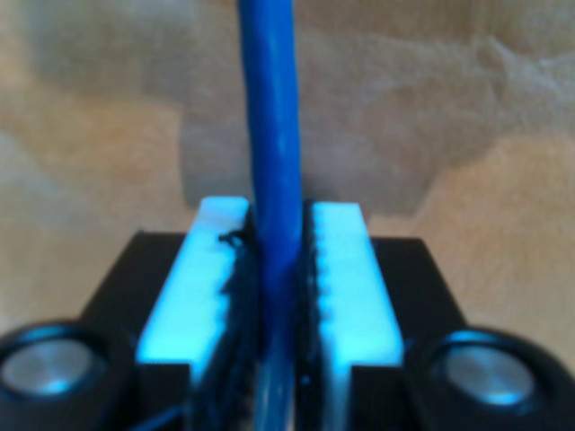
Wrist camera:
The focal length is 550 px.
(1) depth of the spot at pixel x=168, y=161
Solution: 14.0 centimeters
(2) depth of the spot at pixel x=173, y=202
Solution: 14.6 centimeters
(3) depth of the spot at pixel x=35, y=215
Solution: 15.2 centimeters
